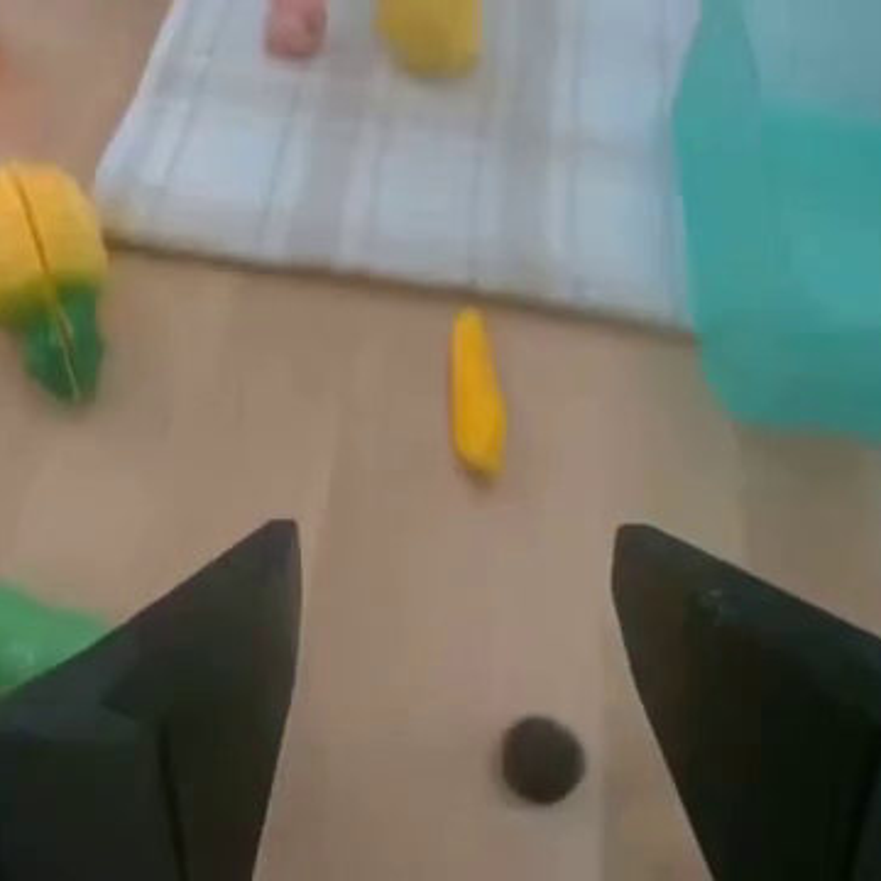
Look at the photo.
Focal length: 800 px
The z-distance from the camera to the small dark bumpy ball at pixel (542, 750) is 23.2 cm.
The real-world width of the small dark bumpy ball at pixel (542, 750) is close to 2.4 cm.
